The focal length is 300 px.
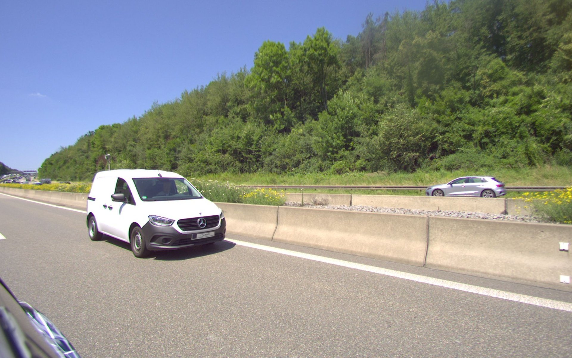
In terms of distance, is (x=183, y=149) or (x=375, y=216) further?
(x=183, y=149)

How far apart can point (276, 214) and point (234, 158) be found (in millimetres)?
44763

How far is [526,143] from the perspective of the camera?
81.4 ft

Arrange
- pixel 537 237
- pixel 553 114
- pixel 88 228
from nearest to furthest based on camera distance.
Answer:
pixel 537 237
pixel 88 228
pixel 553 114

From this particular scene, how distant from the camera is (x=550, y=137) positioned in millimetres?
25170

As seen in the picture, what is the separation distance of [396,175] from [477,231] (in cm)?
2690

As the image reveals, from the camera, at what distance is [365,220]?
230 inches

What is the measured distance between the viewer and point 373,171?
3294 cm

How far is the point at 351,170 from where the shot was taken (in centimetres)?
3625

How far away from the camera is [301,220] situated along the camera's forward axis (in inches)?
271

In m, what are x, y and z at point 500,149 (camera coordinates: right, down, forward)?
(20.03, -2.55, 27.15)

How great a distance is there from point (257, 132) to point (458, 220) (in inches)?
1750

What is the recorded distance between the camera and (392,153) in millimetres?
31003

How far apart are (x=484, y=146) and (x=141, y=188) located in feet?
102

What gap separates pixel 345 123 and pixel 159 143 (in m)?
55.5

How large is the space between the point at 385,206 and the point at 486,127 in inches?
1040

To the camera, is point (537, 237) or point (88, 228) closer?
point (537, 237)

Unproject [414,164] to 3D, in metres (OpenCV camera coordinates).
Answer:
(13.92, -1.39, 31.15)

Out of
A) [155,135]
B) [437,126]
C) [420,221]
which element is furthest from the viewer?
[155,135]

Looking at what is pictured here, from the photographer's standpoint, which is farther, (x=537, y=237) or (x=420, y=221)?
(x=420, y=221)

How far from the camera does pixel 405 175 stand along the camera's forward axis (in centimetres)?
3020

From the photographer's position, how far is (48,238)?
26.8 ft

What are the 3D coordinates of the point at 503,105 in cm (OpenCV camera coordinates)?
(2255, -718, 3025)
